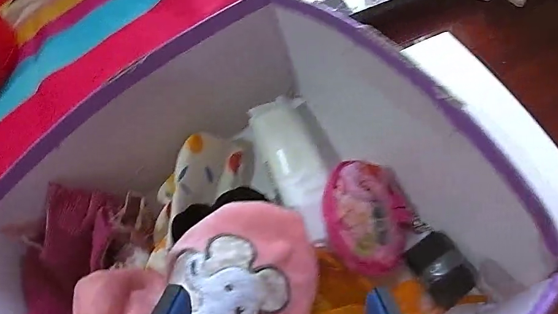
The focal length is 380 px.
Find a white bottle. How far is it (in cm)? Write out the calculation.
Pixel: (293, 155)
Edge pixels: (272, 180), (324, 158)
Size in the image = √((324 − 272)² + (180 − 158)²) = 56 px
Physical size ≈ 4.1 cm
Depth = focal length × physical size ÷ size in the image = 380 × 4.1 ÷ 56 = 27.8 cm
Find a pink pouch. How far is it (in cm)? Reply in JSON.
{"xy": [363, 222], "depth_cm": 21.4}
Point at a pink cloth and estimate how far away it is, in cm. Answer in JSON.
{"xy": [250, 302], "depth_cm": 17.6}
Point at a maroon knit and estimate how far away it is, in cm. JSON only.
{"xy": [59, 265], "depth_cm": 25.8}
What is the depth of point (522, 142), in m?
0.274
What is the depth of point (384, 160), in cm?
25.7
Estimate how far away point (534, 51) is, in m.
0.909
